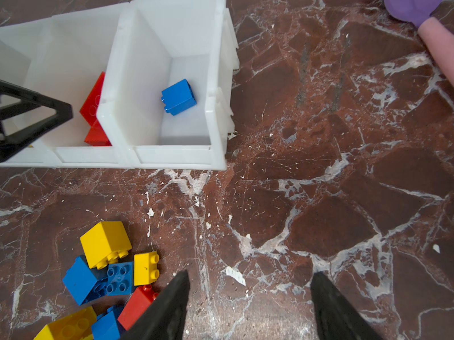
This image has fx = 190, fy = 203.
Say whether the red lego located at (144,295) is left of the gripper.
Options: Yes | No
Yes
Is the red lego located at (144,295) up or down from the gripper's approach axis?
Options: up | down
down
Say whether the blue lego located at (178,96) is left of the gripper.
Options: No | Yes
Yes
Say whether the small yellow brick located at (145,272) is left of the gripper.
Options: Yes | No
Yes
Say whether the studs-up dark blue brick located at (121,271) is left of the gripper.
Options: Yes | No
Yes
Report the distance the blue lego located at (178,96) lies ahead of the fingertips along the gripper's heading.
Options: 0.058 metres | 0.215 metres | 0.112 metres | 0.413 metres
0.215 metres
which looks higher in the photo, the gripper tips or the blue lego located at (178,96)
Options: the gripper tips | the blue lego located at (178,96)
the blue lego located at (178,96)
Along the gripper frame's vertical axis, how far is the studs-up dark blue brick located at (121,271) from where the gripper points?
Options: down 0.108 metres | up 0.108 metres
down 0.108 metres
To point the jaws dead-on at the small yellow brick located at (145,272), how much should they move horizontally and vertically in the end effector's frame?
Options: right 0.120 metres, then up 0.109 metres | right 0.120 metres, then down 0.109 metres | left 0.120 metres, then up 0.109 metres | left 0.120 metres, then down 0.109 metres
left 0.120 metres, then down 0.109 metres
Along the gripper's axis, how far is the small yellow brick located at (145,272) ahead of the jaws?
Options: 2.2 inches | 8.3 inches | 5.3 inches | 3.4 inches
3.4 inches
